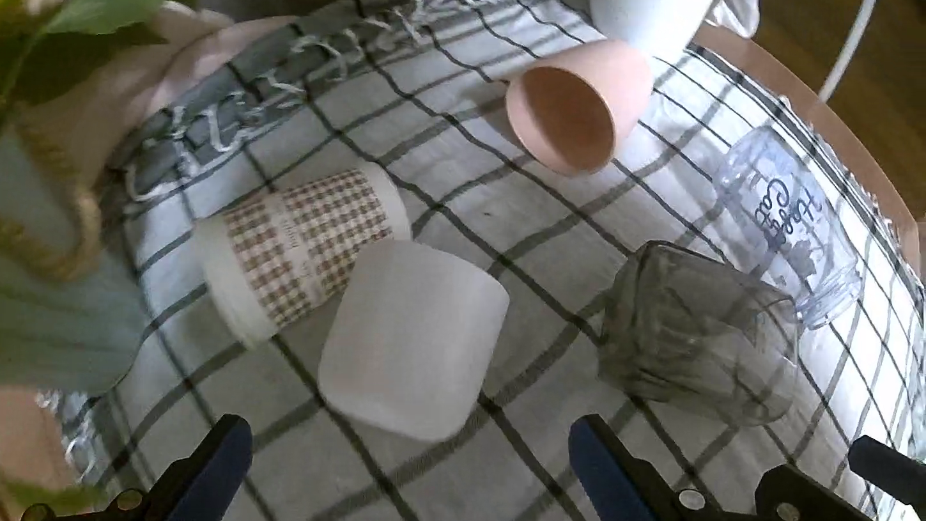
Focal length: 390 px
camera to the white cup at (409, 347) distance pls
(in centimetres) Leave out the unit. 13.5
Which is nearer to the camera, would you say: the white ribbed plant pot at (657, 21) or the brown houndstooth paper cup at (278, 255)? brown houndstooth paper cup
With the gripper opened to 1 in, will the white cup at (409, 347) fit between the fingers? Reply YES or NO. NO.
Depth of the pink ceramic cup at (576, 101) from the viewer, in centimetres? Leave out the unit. 19.5
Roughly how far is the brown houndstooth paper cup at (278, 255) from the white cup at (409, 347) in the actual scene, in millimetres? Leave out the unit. 70
